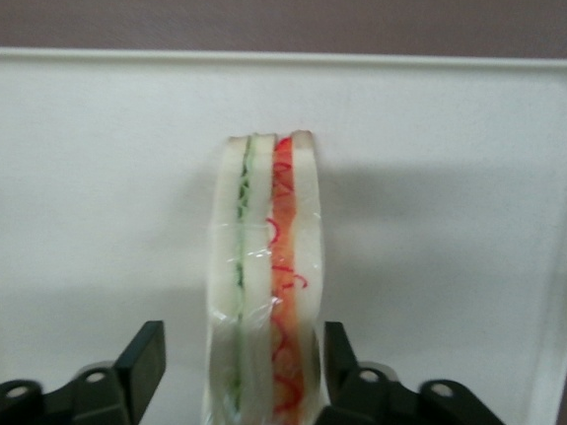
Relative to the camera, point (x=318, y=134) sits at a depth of 212 mm.
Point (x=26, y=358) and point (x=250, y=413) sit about 179 mm from each other.
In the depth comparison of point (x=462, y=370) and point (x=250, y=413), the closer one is point (x=250, y=413).
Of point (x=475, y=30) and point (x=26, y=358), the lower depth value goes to point (x=475, y=30).
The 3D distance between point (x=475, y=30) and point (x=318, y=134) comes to 98 mm.
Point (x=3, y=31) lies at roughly 197 mm from the camera.
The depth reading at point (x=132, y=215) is 220 mm.
